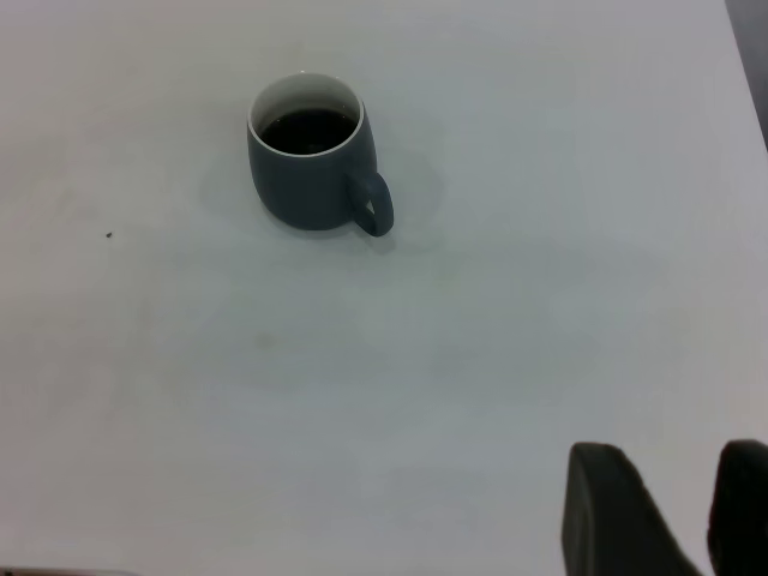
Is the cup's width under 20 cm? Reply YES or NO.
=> YES
